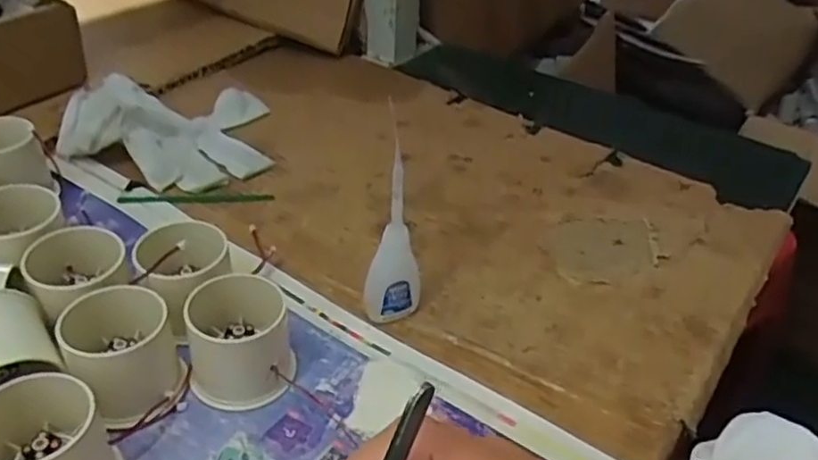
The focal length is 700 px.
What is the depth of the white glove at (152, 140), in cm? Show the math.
Edge pixels: (59, 136), (273, 163)
True span ≈ 16.8 cm
Apparent span = √((273 - 59)² + (163 - 136)²) = 216 px
Depth = focal length × true span / apparent span = 700 × 16.8 / 216 = 54.4 cm
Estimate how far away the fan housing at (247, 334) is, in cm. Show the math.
Edge pixels: (239, 273), (239, 411)
True span ≈ 7.4 cm
Apparent span = 411 - 273 = 138 px
Depth = focal length × true span / apparent span = 700 × 7.4 / 138 = 37.5 cm
